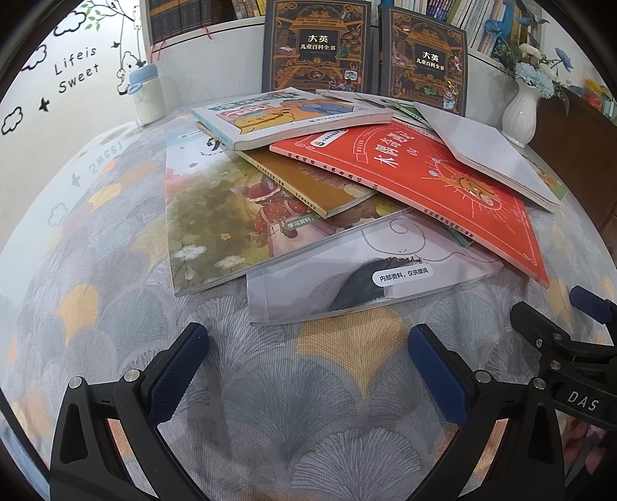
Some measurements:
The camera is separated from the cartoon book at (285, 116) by 7 in.
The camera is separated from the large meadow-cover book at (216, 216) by 5 in.
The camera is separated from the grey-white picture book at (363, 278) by 5 in.
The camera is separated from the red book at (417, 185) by 6 in.
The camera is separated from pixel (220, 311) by 4 in.
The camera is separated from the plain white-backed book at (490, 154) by 7 in.
